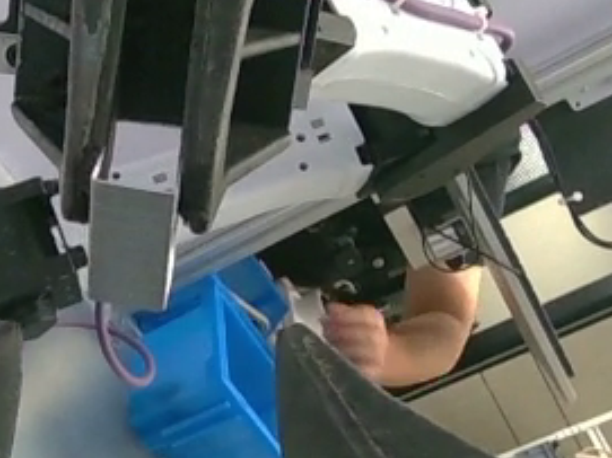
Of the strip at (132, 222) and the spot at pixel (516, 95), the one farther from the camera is the spot at pixel (516, 95).
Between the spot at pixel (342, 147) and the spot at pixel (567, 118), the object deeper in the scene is the spot at pixel (567, 118).
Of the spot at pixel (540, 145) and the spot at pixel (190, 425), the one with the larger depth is the spot at pixel (540, 145).
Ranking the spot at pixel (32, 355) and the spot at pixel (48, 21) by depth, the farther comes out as the spot at pixel (32, 355).
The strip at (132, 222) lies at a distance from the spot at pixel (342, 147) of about 44.0 cm.
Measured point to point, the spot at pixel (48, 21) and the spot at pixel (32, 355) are 57.9 cm apart.
